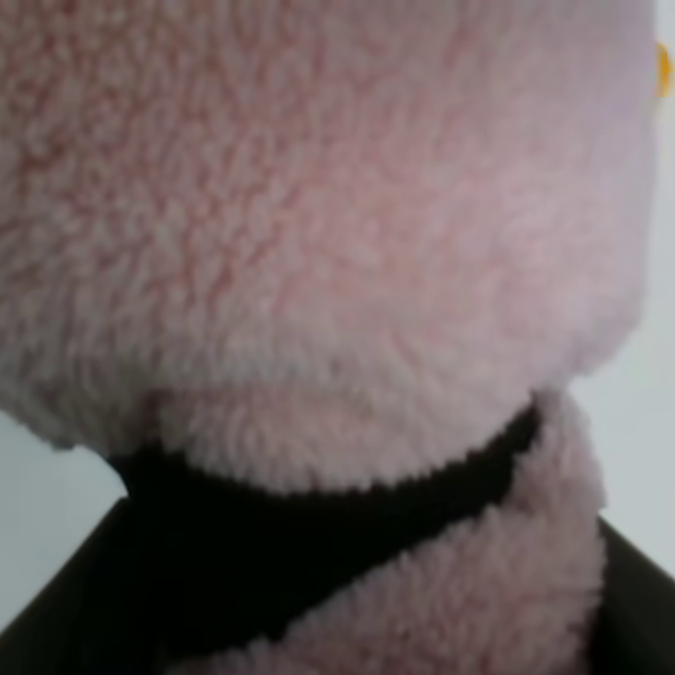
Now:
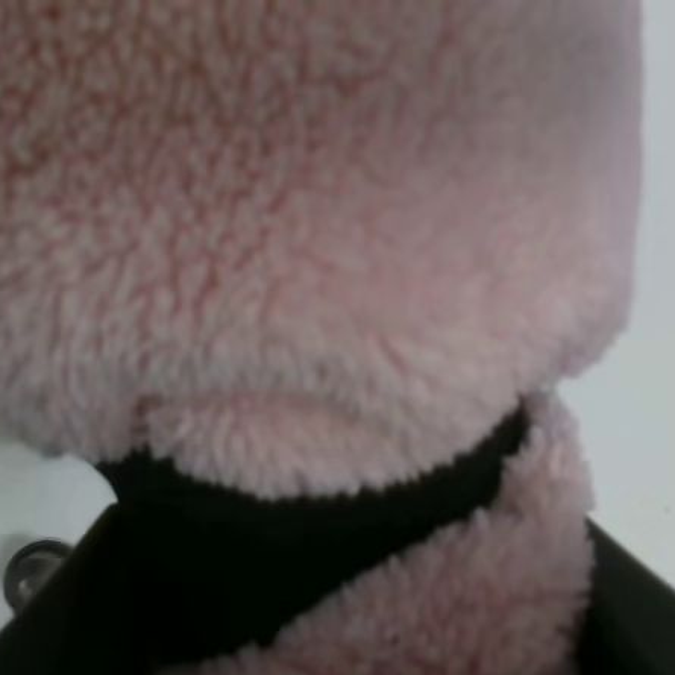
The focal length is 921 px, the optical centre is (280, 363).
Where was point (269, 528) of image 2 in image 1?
moved
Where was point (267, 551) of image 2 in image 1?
moved
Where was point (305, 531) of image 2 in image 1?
moved
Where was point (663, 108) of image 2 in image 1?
out of view
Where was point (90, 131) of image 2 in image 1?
moved
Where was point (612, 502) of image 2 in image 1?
out of view
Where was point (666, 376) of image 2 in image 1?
out of view
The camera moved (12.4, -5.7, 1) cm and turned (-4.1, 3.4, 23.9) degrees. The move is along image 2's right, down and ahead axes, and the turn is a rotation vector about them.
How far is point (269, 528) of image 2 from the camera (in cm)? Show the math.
In image 1: it moved, so can't triangulate
Depth ≈ 9.0 cm
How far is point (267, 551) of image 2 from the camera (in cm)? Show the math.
In image 1: it moved, so can't triangulate
Depth ≈ 9.2 cm
